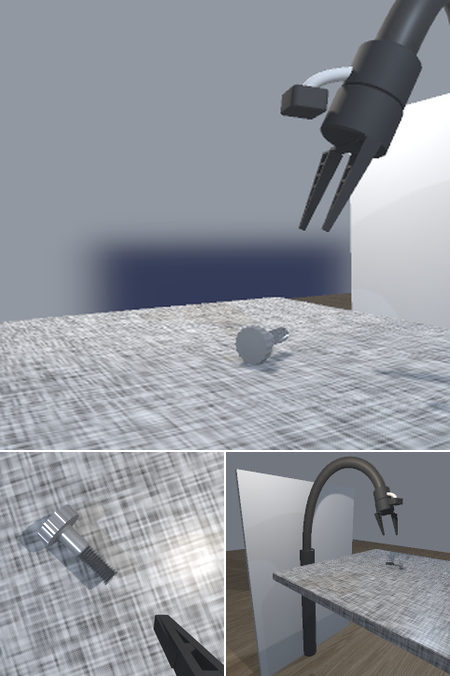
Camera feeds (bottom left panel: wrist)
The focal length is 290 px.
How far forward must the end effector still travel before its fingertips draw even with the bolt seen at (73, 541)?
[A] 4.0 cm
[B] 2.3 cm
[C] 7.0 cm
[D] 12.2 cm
D

